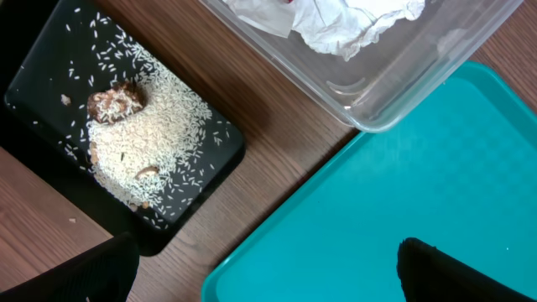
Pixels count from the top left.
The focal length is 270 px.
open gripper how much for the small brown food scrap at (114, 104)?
A grasp on the small brown food scrap at (114, 104) requires a jaw opening of about 0.031 metres.
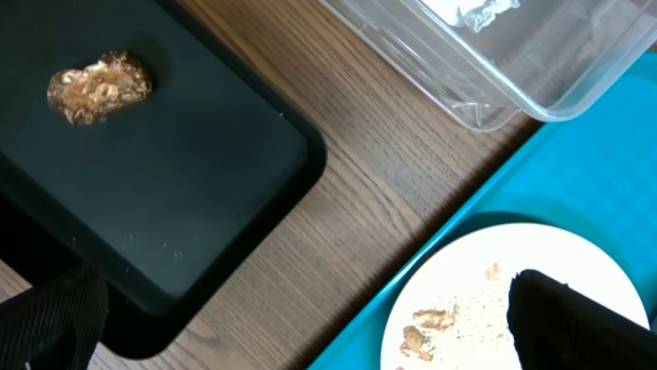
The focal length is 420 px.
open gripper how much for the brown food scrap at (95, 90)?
A grasp on the brown food scrap at (95, 90) requires a jaw opening of about 0.033 metres.
